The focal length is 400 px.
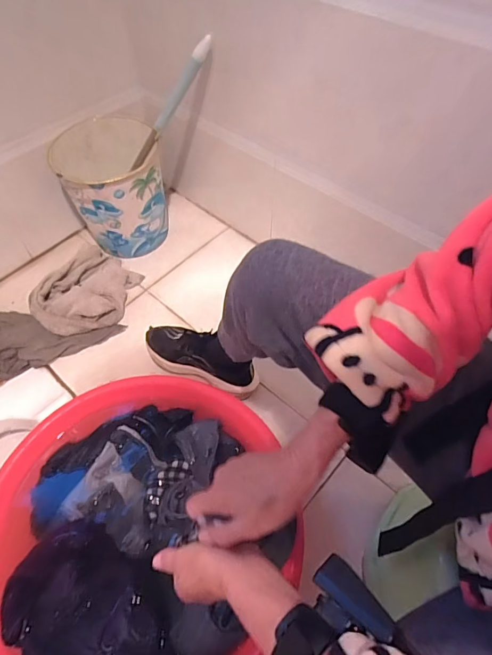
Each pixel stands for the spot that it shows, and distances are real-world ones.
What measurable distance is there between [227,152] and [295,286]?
0.666m

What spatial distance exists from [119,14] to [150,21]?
0.076 m

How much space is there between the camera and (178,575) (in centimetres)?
38.9

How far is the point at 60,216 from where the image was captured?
111.1cm

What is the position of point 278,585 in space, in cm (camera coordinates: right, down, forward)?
(2.7, 21.6, 33.5)

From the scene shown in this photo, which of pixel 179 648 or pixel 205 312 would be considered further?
pixel 205 312

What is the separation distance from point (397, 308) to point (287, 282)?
0.374 ft

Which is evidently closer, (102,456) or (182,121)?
(102,456)

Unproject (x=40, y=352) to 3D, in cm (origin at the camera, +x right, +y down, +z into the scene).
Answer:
(-47.1, 5.8, 91.7)

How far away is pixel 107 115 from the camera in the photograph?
1032 millimetres

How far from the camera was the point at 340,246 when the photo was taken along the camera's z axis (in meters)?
0.964

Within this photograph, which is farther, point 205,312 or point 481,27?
point 205,312

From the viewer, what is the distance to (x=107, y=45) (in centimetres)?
92.7

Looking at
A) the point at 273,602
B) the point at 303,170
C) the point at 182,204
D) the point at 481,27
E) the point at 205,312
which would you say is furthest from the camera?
the point at 182,204

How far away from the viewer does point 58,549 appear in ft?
1.949

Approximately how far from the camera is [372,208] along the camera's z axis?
768 mm

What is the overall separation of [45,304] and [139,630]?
70.4 cm

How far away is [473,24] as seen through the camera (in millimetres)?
482

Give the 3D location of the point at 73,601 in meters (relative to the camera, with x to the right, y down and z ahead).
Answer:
(-0.238, 0.379, 0.553)

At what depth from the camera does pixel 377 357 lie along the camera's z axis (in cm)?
34.9

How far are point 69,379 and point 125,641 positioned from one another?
53.7 cm

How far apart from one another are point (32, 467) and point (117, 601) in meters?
0.242

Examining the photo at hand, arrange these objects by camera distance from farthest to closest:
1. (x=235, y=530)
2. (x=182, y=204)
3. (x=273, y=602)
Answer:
(x=182, y=204) > (x=235, y=530) > (x=273, y=602)
